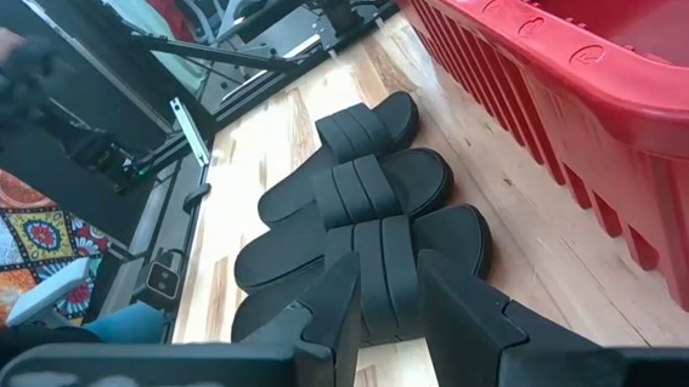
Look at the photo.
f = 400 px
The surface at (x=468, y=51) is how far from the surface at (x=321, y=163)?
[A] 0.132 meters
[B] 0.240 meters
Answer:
[B] 0.240 meters
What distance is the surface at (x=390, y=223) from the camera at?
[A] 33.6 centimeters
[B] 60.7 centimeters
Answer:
[A] 33.6 centimeters
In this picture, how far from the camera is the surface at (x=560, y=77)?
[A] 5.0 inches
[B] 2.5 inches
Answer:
[A] 5.0 inches
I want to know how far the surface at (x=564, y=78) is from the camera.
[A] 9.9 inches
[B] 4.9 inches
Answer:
[B] 4.9 inches
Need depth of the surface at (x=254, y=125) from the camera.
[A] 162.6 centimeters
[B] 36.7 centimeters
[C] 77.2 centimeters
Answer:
[C] 77.2 centimeters
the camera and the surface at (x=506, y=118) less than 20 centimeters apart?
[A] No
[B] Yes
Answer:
[A] No
